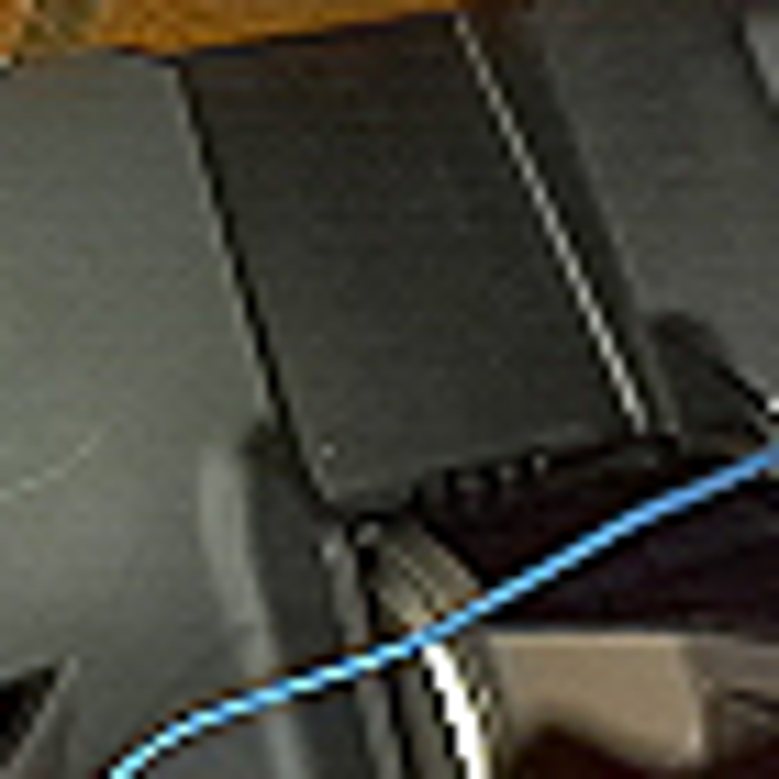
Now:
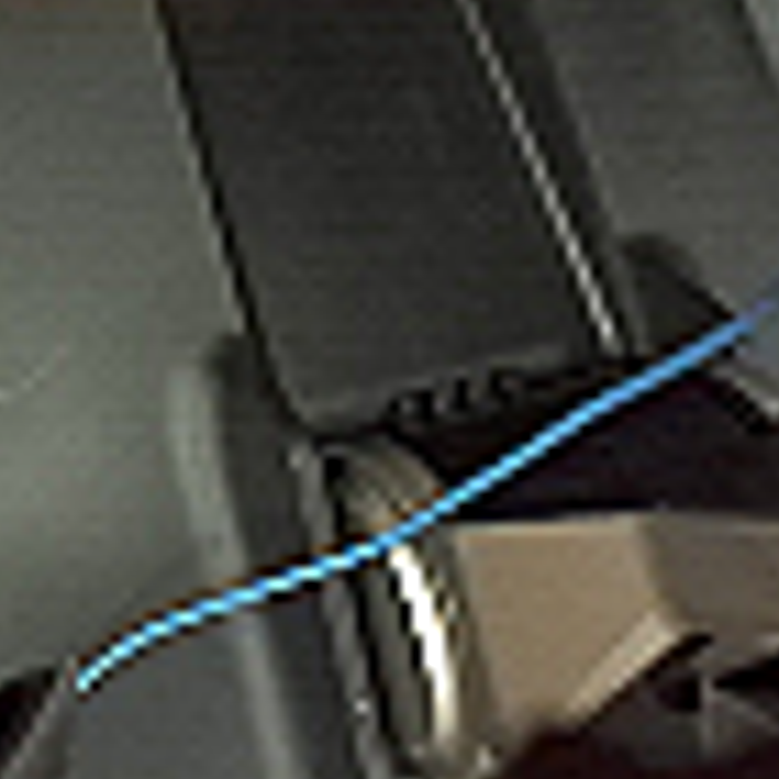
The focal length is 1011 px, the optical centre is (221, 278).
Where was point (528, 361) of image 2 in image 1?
[553, 439]
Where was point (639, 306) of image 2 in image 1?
[664, 382]
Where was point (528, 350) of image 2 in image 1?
[553, 428]
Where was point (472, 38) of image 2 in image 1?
[495, 117]
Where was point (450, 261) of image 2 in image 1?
[474, 339]
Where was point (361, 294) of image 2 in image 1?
[384, 369]
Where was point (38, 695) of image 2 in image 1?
on the gripper
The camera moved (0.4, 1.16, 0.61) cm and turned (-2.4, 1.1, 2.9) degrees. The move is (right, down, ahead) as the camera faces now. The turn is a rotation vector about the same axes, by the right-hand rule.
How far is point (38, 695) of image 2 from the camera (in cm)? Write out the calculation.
Same point in image 1: it moves with the camera, so can't triangulate
Depth ~ 11.8 cm
